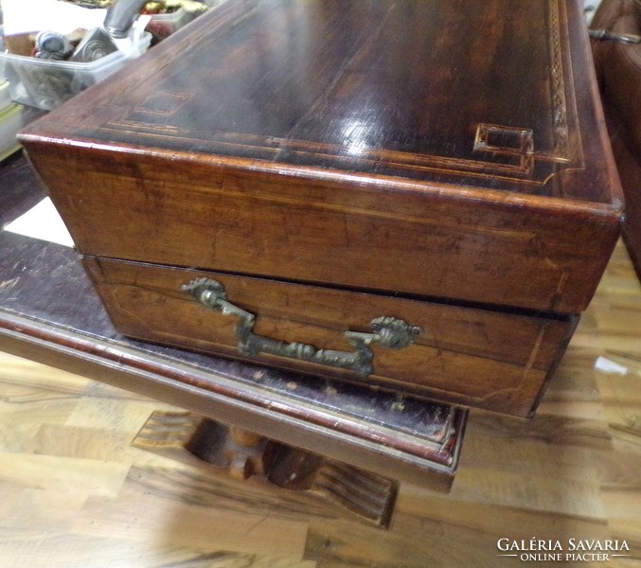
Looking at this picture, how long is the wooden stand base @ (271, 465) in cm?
Lengthwise, the wooden stand base @ (271, 465) comes in at around 38.0 centimeters.

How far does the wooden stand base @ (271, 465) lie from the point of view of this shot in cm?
From the viewpoint of this photo, the wooden stand base @ (271, 465) is 113.0 centimeters away.

